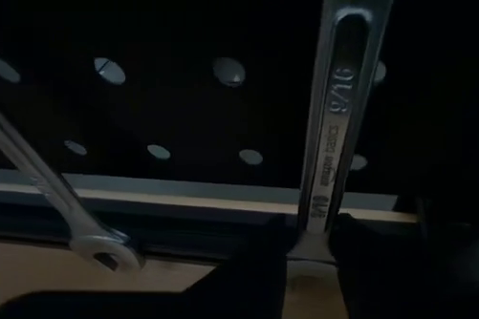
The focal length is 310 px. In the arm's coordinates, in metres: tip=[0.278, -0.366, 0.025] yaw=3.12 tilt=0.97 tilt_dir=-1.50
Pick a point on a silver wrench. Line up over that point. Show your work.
Silver wrench: pixel (331, 130)
Going straight down, the gripper lands at: (310, 222)
Offset right in the image ~ 0.007 m
Offset up in the image ~ -0.002 m
Image right, in the arm's axes = (cos(yaw), sin(yaw)) = (cos(3.12), sin(3.12)) = (-1.000, 0.022)
Image up, in the arm's axes = (-sin(yaw), cos(yaw)) = (-0.022, -1.000)
Move = offset right * image right + offset up * image up = 0.007 * (-1.000, 0.022) + (-0.002) * (-0.022, -1.000) = (-0.007, 0.002) m
Target = tip + move = (0.278, -0.366) + (-0.007, 0.002) = (0.271, -0.364) m
Distance to move = sqrt((-0.007)**2 + 0.002**2) = 0.007 m
Lined up to begin with (within 0.02 m)? 0.007 < 0.02, so yes
